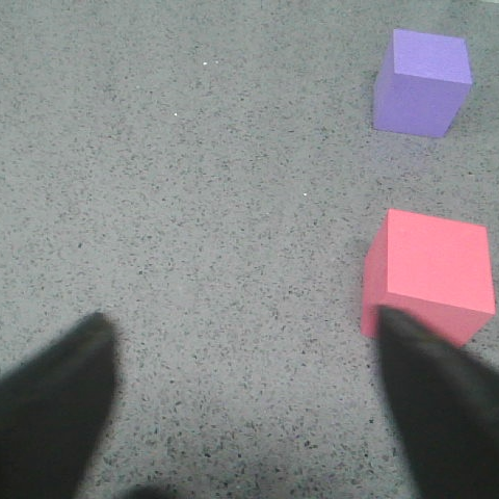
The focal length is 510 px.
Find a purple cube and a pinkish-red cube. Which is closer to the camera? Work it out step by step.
Purple cube: at (423, 82), depth ≈ 40.1 cm
Pinkish-red cube: at (427, 264), depth ≈ 29.4 cm
Comparison: 29.4 < 40.1
Answer: pinkish-red cube
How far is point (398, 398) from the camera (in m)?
0.10
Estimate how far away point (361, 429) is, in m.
0.30
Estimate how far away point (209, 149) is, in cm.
41.7
